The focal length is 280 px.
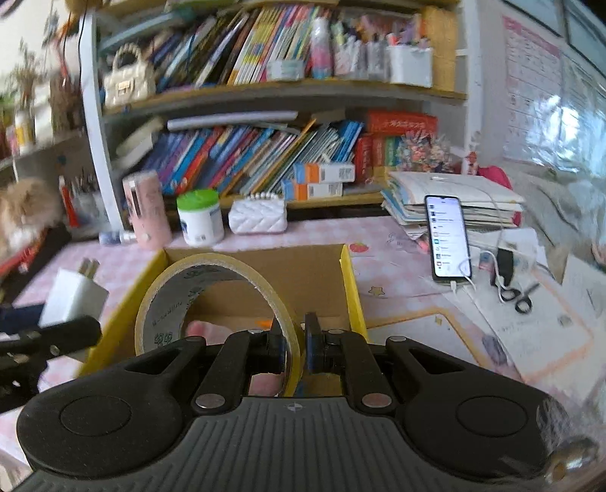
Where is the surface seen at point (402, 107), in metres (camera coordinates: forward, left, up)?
(0.807, -0.368, 0.482)

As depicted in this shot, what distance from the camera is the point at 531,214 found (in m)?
0.788

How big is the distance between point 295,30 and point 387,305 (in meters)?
0.644

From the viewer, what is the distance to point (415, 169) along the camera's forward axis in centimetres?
68.9

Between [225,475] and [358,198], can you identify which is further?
[358,198]

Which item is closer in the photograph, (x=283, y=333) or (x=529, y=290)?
(x=283, y=333)

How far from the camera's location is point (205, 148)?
66.3 cm

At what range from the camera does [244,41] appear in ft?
1.766

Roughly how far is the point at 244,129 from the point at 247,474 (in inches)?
28.09

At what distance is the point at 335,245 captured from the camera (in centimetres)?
34.0

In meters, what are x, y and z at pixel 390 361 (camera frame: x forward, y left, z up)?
(0.081, -0.031, -0.035)

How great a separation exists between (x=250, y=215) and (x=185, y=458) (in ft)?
1.905

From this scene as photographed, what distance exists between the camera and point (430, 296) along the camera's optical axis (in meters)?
0.423

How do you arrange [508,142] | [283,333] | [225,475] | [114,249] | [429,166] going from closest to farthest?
[225,475] < [283,333] < [114,249] < [429,166] < [508,142]

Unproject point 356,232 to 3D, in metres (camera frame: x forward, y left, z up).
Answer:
(0.626, -0.144, 0.043)

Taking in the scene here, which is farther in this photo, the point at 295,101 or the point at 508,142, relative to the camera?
the point at 508,142

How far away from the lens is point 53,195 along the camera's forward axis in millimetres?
595

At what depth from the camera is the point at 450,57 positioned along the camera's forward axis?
0.532 meters

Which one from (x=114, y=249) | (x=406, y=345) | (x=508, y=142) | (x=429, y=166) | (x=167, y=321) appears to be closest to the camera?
(x=406, y=345)

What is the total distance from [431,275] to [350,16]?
2.083ft

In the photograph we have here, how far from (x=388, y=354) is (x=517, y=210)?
60.2cm

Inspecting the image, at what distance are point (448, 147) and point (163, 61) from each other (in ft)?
2.631

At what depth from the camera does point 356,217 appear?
0.711m
